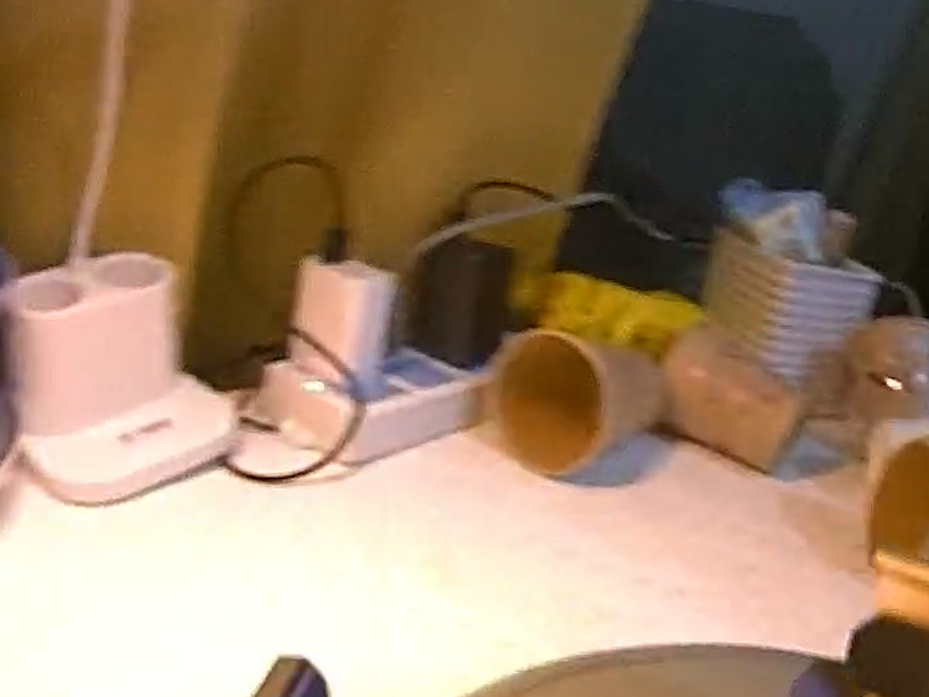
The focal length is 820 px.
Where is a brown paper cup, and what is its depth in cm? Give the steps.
Position in the image: (730, 404)
Edges: (668, 356), (786, 445)
Size in the image = √((786 - 668)² + (445 - 356)²) = 148 px
Real size ≈ 8.6 cm
Depth = focal length × real size / size in the image = 820 × 8.6 / 148 = 47.6 cm
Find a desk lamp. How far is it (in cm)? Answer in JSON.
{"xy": [110, 409], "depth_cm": 33.2}
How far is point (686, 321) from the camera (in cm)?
51.2
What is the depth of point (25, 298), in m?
0.302
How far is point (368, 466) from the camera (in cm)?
38.8
